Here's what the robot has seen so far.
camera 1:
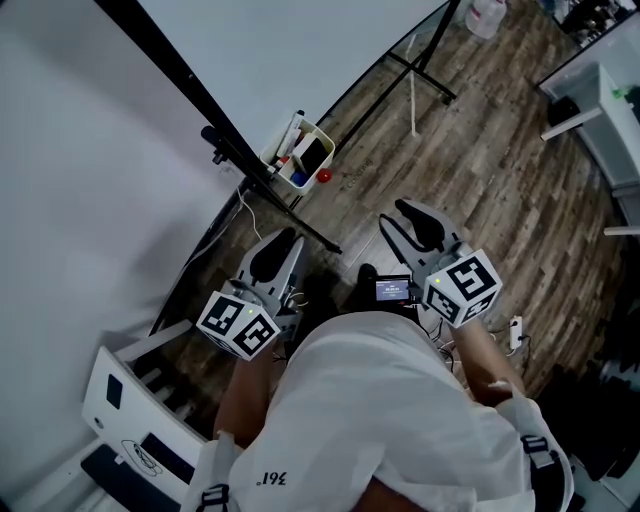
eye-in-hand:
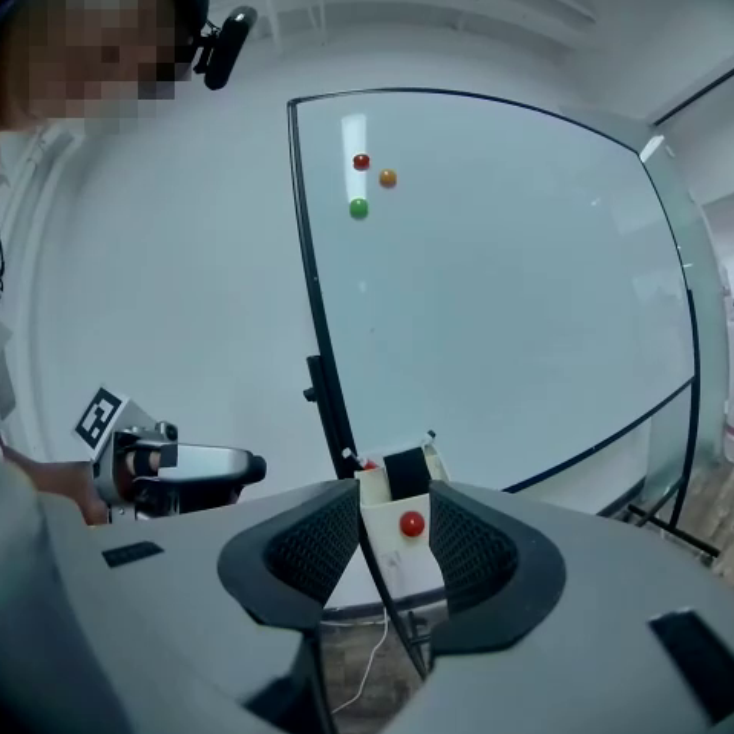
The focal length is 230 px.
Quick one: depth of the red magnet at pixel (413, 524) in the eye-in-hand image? 24.1 cm
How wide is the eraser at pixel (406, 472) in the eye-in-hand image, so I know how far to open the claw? 5.0 cm
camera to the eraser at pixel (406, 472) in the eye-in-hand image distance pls 27.5 cm
